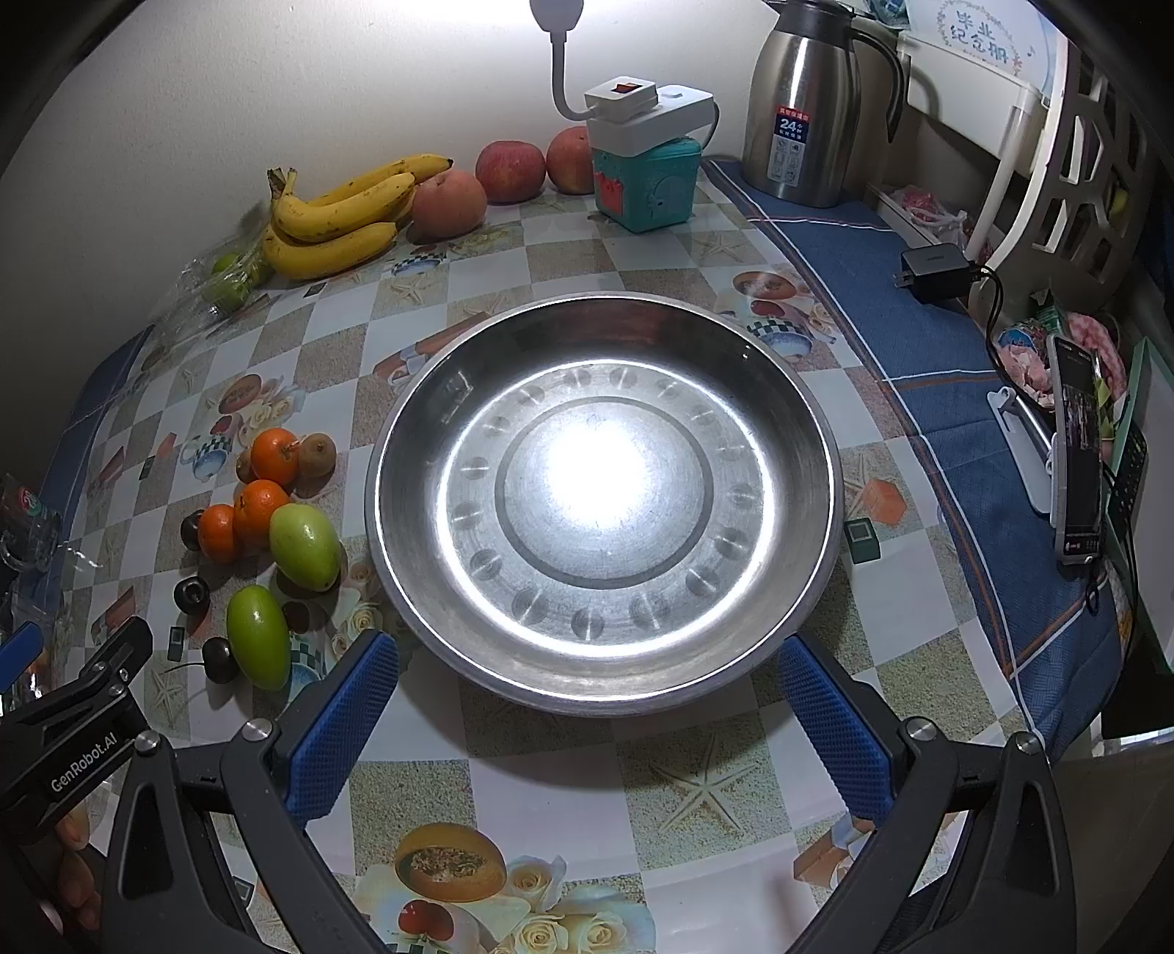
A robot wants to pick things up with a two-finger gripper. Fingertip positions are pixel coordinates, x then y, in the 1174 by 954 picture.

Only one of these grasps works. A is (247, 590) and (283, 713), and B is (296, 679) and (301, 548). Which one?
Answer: A

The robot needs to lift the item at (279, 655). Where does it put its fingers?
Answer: [[267, 579], [271, 707]]

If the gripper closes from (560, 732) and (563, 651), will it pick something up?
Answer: Yes

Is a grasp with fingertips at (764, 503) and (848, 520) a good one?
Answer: Yes

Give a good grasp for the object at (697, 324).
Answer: [[714, 583], [802, 672]]

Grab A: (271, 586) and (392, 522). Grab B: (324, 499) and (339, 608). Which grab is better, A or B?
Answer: B

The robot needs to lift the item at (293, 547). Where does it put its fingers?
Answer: [[275, 567], [361, 553]]

